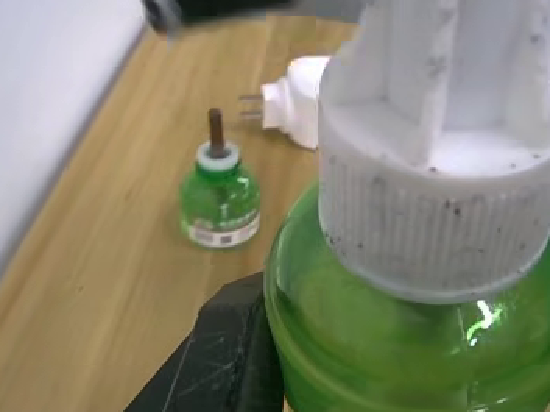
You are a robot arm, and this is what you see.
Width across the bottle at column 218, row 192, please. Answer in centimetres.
3.6 centimetres
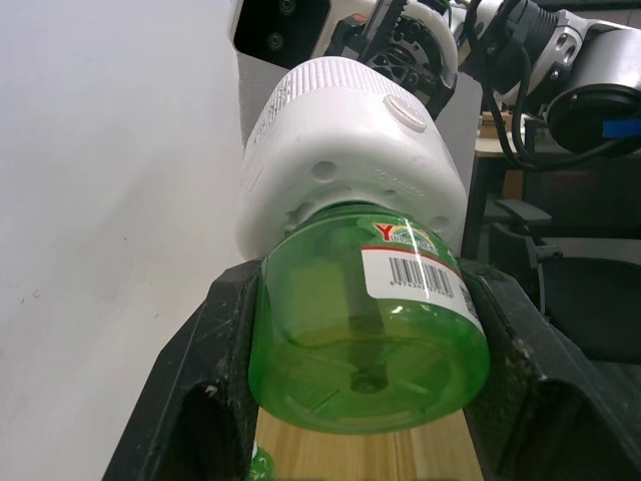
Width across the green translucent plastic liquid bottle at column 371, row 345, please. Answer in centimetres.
3.8 centimetres
